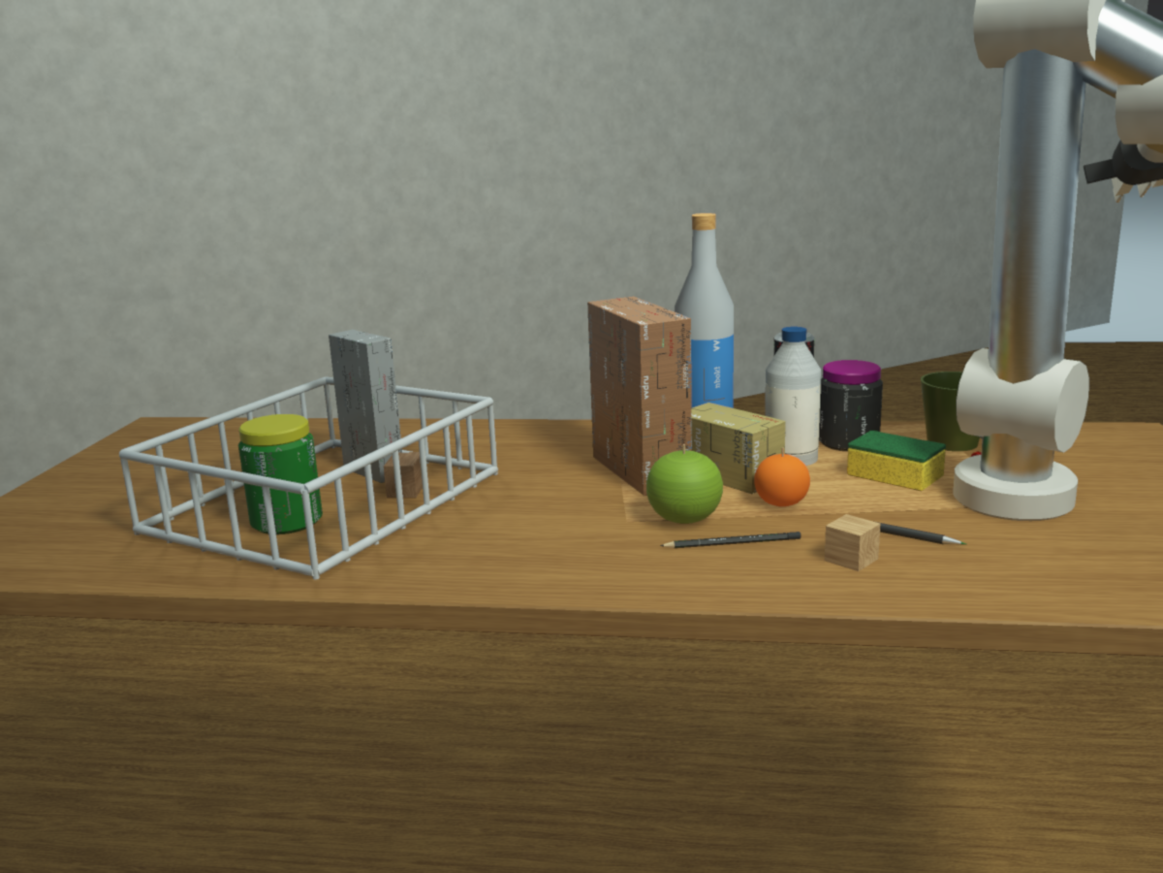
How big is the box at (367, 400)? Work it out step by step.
Real size ≈ 14.9 cm
Endpoints: (359, 330), (373, 451)
Apparent size = √((373 - 359)² + (451 - 330)²) = 122 px
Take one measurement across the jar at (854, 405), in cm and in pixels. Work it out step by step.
Real size ≈ 7.6 cm
Endpoints: (820, 404), (881, 406)
Apparent size = √((881 - 820)² + (406 - 404)²) = 61 px
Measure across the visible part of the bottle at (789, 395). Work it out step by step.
Real size ≈ 6.4 cm
Endpoints: (766, 395), (819, 396)
Apparent size = √((819 - 766)² + (396 - 395)²) = 53 px
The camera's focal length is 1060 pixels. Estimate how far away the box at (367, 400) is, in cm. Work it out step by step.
Depth = focal length · real size / apparent size = 1060 · 14.9 / 122 = 129.5 cm
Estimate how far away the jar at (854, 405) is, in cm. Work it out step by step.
Depth = focal length · real size / apparent size = 1060 · 7.6 / 61 = 132.1 cm
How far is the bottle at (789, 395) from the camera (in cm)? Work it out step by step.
Depth = focal length · real size / apparent size = 1060 · 6.4 / 53 = 128.0 cm
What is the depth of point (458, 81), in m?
3.868
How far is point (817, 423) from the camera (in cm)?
131.7
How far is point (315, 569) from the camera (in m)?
1.064
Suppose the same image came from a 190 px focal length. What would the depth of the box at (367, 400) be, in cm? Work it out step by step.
Depth = focal length · real size / apparent size = 190 · 14.9 / 122 = 23.2 cm
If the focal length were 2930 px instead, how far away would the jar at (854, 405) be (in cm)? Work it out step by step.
Depth = focal length · real size / apparent size = 2930 · 7.6 / 61 = 365.0 cm
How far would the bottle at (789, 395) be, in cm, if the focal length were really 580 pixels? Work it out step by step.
Depth = focal length · real size / apparent size = 580 · 6.4 / 53 = 70.0 cm
